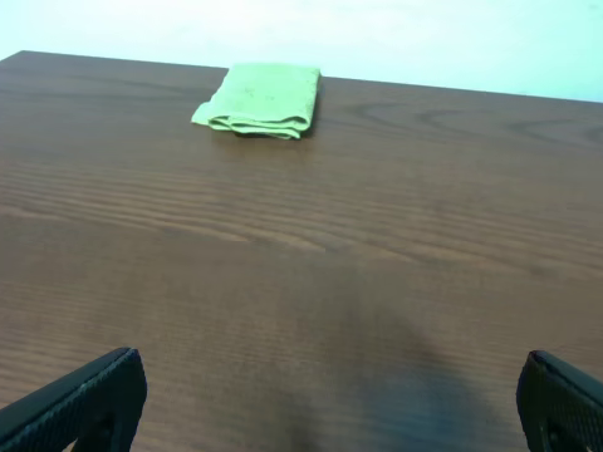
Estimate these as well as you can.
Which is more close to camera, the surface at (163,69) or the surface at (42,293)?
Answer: the surface at (42,293)
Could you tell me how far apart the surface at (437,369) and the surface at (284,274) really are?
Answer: about 12.7 cm
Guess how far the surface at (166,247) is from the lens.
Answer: about 33.3 cm
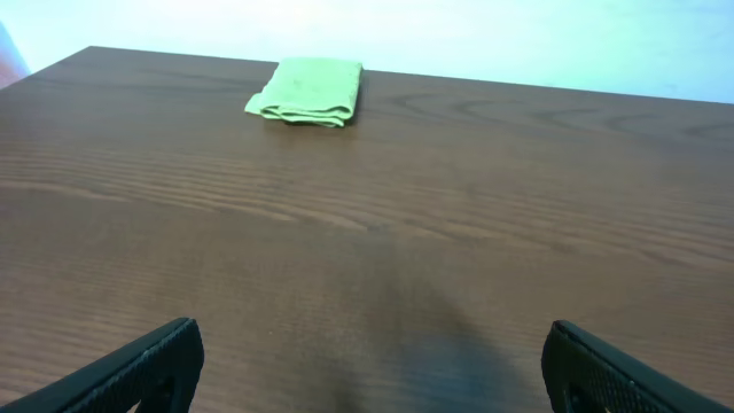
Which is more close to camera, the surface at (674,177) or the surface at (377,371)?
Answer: the surface at (377,371)
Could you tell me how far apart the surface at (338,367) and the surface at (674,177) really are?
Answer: about 41.8 cm
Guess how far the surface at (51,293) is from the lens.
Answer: about 26.8 cm
